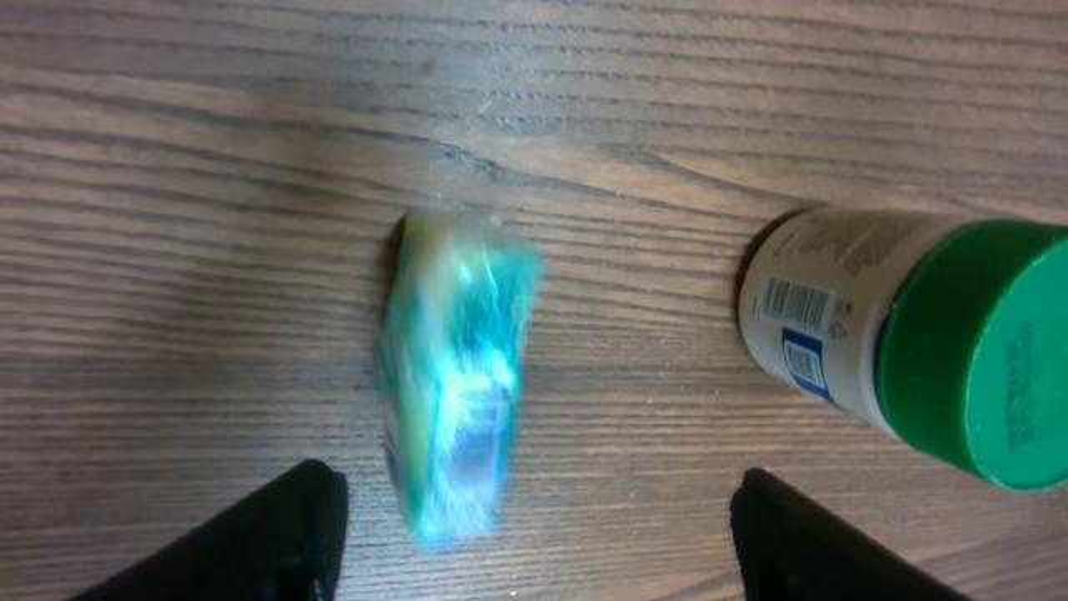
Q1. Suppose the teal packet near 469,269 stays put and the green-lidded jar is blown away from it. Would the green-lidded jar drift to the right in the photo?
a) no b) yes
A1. b) yes

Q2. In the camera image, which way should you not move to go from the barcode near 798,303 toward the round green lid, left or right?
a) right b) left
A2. b) left

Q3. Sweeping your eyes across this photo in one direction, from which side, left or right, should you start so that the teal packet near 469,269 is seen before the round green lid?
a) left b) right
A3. a) left

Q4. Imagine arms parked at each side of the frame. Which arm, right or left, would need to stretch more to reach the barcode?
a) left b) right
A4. a) left

